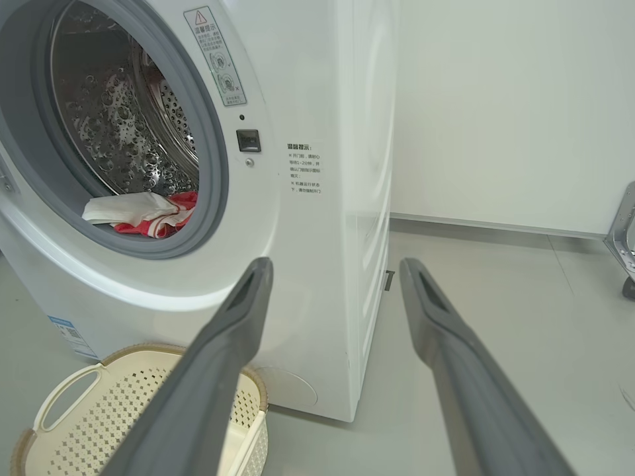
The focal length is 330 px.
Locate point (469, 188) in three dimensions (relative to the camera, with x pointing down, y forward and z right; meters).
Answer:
(-0.135, 0.874, 0.408)

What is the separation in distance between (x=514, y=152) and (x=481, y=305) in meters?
0.39

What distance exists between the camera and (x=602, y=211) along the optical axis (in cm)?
80.3

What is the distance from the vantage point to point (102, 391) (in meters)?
0.48

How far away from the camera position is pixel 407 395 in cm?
56.9

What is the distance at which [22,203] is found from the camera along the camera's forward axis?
472mm

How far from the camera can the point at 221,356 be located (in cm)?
7.3

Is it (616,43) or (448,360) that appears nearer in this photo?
(448,360)

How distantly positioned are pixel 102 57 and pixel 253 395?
65.4 cm

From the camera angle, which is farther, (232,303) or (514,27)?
(514,27)

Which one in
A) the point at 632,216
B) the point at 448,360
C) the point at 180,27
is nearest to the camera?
the point at 448,360

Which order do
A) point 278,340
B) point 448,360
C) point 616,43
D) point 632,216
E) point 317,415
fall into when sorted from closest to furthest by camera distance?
point 448,360, point 278,340, point 317,415, point 616,43, point 632,216

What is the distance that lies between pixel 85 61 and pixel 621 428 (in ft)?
3.53

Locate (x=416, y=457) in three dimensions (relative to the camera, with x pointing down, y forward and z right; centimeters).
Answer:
(34.5, 47.6, 15.4)

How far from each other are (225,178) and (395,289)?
0.59m

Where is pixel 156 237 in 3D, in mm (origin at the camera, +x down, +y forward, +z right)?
(-2, 470, -235)

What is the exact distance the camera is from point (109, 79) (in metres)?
0.65

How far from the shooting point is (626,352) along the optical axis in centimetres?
60.5

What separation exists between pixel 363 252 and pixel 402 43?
1.886ft

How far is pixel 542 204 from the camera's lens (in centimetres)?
83.8

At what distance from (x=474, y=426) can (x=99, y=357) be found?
0.77 metres

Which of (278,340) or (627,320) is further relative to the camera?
(627,320)

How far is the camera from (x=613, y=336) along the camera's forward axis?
2.098ft
